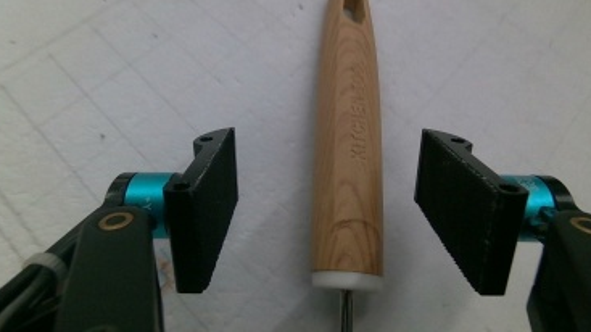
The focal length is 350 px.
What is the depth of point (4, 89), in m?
0.129
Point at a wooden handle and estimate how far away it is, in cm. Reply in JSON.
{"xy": [348, 173], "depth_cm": 10.5}
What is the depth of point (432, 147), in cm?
9.1
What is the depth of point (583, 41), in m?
0.162
